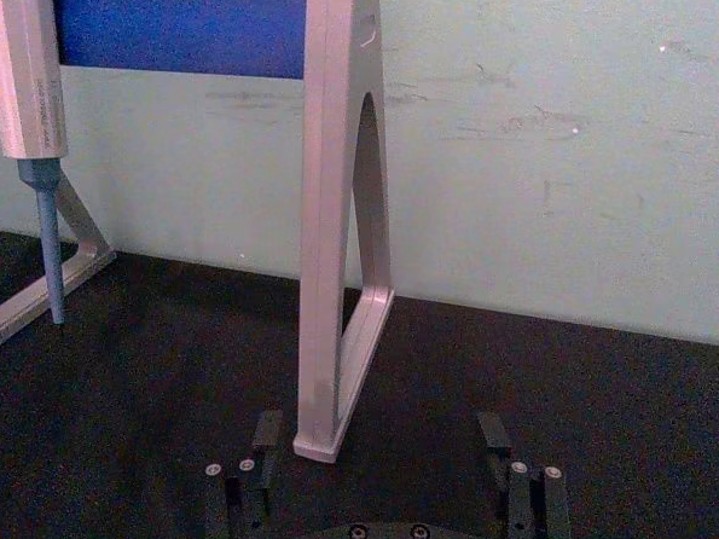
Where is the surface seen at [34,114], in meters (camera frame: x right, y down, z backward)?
(-0.160, -0.077, -0.233)

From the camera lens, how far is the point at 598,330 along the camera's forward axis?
1.232 ft

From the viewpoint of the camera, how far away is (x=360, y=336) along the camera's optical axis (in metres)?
0.35

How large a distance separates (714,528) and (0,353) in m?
0.47

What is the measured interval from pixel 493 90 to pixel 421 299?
18.0 cm

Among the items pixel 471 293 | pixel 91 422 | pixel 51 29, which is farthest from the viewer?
pixel 471 293

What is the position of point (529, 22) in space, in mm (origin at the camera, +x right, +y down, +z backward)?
(105, -152, -293)

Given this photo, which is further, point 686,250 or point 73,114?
point 73,114

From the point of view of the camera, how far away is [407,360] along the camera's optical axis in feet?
1.14

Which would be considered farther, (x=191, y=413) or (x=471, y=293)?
(x=471, y=293)

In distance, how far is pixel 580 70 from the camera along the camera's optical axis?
30.0 centimetres

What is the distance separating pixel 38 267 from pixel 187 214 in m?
0.16

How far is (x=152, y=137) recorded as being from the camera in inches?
16.09

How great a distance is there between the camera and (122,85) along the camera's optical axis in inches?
15.37

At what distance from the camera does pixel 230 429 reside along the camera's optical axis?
0.30m

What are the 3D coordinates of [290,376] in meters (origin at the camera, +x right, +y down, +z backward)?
(-0.049, 0.076, -0.336)

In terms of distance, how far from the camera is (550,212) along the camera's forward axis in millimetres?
350

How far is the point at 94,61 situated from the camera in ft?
0.79

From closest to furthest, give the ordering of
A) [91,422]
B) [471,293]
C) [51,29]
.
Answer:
1. [51,29]
2. [91,422]
3. [471,293]

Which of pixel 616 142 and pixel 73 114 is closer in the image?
pixel 616 142

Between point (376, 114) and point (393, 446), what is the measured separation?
0.20 m

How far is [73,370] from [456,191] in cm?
31.1

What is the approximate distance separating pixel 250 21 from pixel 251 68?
20mm
